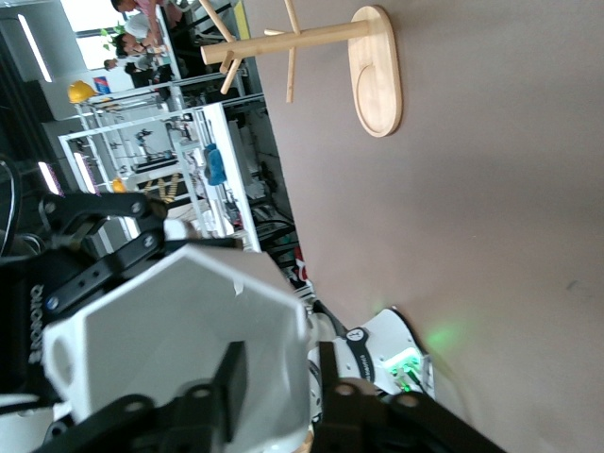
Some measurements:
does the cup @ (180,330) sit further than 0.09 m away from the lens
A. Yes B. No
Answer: A.
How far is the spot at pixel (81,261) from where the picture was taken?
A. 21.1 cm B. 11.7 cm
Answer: A.
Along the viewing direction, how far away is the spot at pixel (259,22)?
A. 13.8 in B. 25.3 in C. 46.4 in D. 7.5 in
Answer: C.
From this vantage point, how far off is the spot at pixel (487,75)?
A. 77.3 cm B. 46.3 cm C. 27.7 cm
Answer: B.
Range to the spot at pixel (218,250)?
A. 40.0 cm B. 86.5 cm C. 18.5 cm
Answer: C.
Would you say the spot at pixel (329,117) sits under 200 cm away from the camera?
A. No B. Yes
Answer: B.
